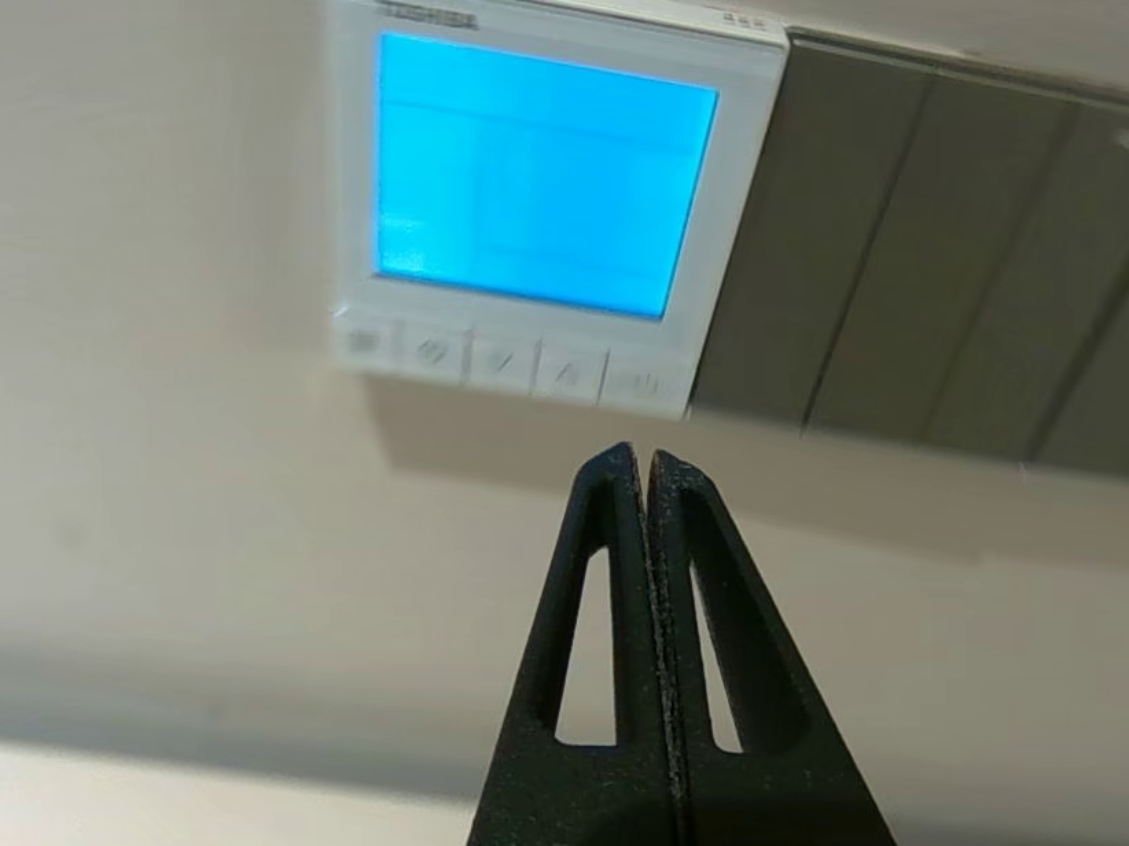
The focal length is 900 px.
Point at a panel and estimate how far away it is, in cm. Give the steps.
Pixel: (547, 191)
Endpoints: (329, 157), (741, 219)
Size in the image = sqrt((741 - 329)**2 + (219 - 157)**2) = 417 px
True size ~ 8.6 cm
Distance = focal length * true size / size in the image = 900 * 8.6 / 417 = 18.6 cm
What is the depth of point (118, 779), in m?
0.314
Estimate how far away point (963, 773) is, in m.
0.340
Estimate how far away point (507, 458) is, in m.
0.253
